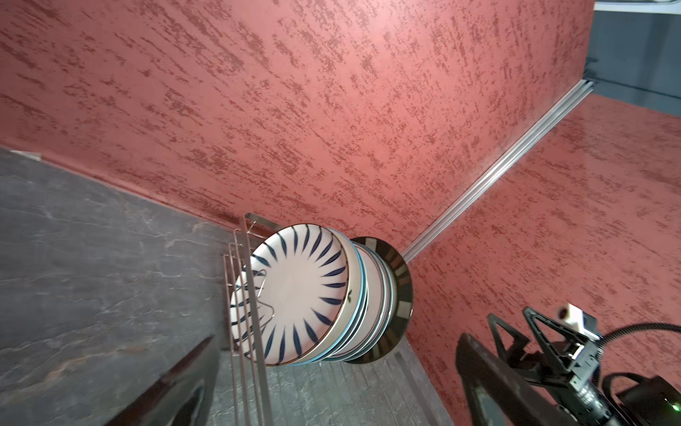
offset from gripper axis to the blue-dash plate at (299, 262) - Left by 2.3 inches / down by 6.2 inches.
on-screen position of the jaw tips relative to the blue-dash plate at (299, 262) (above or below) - Below.
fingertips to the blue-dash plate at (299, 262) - 12.0 inches.
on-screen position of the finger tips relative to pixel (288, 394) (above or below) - Above.
